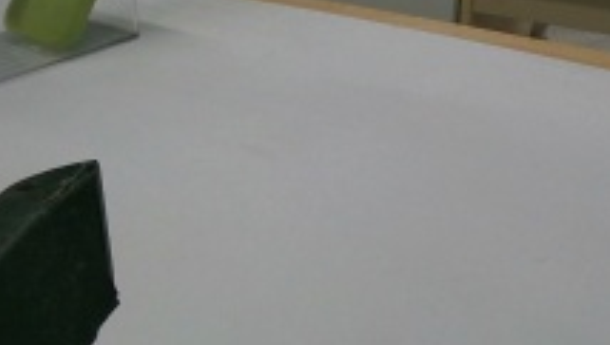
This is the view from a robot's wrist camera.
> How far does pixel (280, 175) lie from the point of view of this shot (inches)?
Estimated at 11.7 in.
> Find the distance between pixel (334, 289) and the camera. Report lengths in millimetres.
It's about 227 mm away.
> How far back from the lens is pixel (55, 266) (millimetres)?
79 mm.
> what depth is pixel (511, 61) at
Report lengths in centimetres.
40.9 cm or so.
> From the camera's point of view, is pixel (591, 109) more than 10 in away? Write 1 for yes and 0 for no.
1
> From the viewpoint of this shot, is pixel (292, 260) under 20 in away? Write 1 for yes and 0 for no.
1
